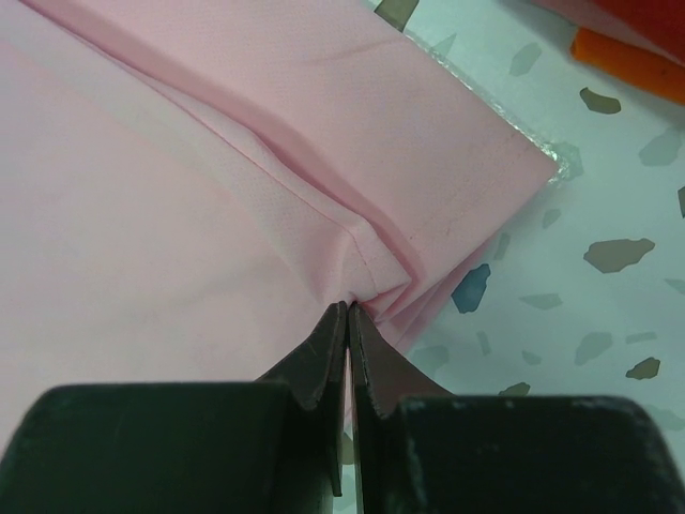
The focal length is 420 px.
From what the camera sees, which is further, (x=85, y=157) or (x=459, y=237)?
(x=85, y=157)

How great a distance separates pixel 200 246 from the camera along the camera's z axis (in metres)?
0.18

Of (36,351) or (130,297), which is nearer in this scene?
(130,297)

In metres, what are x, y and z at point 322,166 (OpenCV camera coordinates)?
(-0.011, -0.037, 0.161)

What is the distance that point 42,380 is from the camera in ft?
0.73

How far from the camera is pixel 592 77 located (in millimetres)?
137

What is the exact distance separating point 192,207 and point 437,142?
103 mm

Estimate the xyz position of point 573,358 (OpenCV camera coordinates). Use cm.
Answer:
(8.8, 3.7, 16.6)

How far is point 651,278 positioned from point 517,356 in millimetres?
56

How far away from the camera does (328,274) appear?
16.6 centimetres

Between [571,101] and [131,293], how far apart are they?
198mm

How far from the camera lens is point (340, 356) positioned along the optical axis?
9.9 centimetres

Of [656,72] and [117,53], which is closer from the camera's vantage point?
[656,72]

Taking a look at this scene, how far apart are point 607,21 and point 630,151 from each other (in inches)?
1.88

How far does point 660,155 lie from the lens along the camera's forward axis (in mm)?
139

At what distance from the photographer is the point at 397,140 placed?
151 millimetres

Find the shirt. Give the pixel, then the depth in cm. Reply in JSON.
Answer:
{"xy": [193, 193], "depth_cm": 17.5}

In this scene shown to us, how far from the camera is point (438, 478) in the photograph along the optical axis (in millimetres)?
30
